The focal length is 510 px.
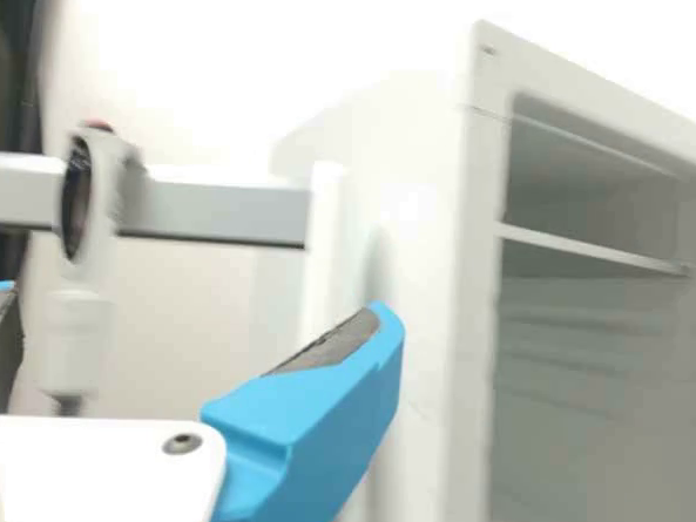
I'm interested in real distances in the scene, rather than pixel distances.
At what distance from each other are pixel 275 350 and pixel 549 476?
1.061 feet

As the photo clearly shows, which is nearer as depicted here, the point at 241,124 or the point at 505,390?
the point at 505,390

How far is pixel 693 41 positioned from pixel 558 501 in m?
0.486

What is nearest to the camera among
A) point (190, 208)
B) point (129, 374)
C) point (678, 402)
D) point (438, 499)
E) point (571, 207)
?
point (438, 499)

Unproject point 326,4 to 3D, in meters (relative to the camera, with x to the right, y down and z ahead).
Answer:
(-0.045, -0.551, 1.099)

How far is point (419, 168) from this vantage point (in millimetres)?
339

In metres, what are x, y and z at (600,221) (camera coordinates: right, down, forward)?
(0.266, -0.042, 0.544)

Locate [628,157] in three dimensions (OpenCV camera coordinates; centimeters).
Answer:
(22.9, -8.5, 42.3)

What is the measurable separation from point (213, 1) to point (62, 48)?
0.363 m

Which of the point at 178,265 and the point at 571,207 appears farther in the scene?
the point at 178,265

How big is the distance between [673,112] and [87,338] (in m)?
0.450

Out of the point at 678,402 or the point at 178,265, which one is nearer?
the point at 678,402

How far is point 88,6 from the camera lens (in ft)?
3.918

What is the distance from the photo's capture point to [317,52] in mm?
1123

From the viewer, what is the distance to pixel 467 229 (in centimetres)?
30.6

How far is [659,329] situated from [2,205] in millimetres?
551

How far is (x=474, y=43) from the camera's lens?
313 mm

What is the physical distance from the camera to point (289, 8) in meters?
1.151

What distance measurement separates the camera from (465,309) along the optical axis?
0.996ft

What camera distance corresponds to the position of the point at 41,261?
3.672ft

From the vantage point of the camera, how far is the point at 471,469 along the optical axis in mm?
303

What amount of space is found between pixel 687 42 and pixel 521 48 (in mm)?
305

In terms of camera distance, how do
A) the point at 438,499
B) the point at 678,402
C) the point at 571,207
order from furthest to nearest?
1. the point at 571,207
2. the point at 678,402
3. the point at 438,499
